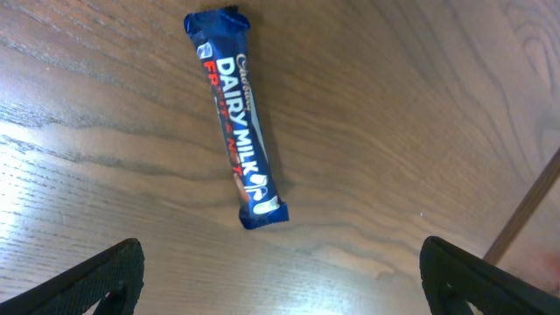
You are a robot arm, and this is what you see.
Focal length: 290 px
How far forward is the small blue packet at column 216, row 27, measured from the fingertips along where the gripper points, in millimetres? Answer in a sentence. Projected onto the approach axis, the distance from the fingertips to the small blue packet at column 216, row 27 comes to 101 millimetres.
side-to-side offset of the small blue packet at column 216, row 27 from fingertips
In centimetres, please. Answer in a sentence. Lining my fingers up with the small blue packet at column 216, row 27 takes a sideways move of 3.5 centimetres to the left.
